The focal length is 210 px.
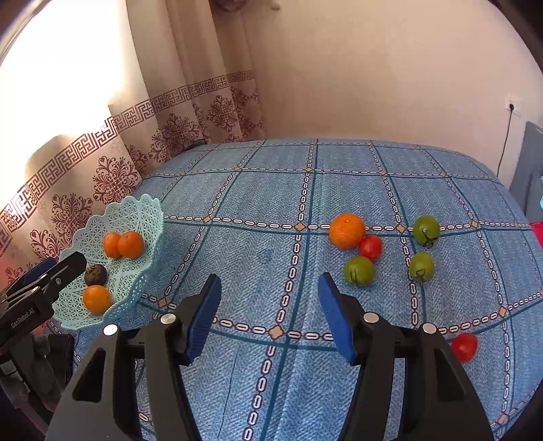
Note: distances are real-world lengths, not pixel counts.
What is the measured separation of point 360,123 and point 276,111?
16.97 inches

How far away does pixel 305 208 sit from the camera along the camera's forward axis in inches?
10.50

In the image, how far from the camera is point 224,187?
12.76 inches

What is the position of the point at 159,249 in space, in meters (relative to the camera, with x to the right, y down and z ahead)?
(-0.111, 0.026, 0.191)

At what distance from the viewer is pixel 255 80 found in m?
0.883

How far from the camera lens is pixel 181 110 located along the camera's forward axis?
19.88 inches

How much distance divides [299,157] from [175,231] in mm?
254

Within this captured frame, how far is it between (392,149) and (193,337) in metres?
0.457

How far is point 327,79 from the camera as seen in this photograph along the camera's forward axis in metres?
0.787

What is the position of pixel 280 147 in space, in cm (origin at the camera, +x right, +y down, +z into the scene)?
(2.4, -16.4, 42.8)

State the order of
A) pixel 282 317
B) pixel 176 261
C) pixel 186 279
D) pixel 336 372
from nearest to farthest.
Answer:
pixel 336 372
pixel 282 317
pixel 186 279
pixel 176 261

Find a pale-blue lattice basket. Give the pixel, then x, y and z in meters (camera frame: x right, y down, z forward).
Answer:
(136, 217), at (-0.203, -0.010, 0.273)

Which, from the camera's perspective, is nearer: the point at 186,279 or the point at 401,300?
the point at 401,300

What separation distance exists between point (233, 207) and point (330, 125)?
88.9cm

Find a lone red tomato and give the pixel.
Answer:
(464,346)

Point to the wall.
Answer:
(373, 85)

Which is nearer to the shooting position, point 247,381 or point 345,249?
point 247,381

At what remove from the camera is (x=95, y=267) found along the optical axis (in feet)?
0.696

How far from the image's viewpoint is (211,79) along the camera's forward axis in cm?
57.5

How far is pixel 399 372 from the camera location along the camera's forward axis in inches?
4.37
